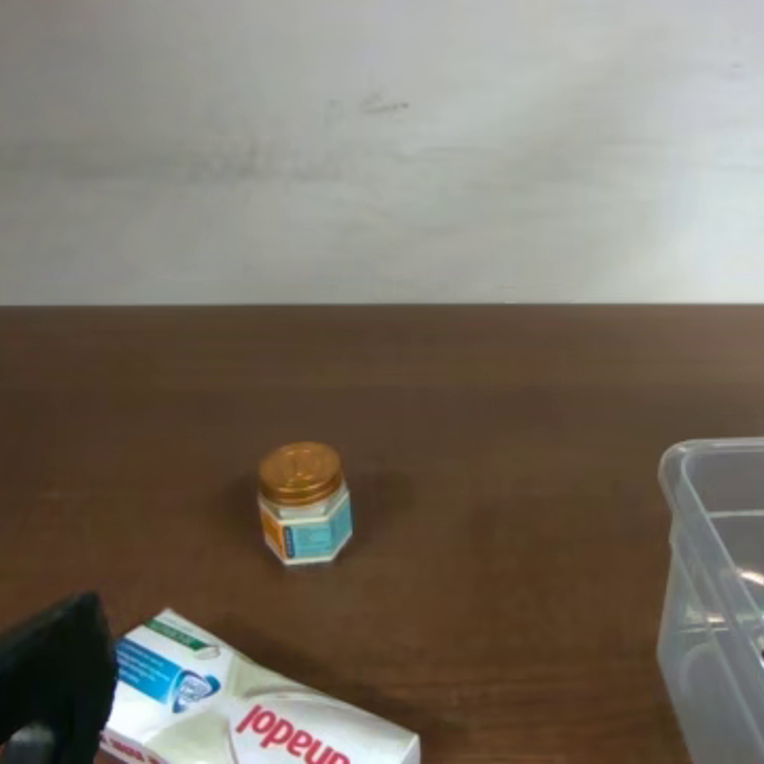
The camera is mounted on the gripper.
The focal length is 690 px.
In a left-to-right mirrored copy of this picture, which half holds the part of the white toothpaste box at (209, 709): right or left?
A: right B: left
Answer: A: right
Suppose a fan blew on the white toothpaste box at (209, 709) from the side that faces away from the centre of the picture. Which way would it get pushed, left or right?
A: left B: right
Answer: B: right
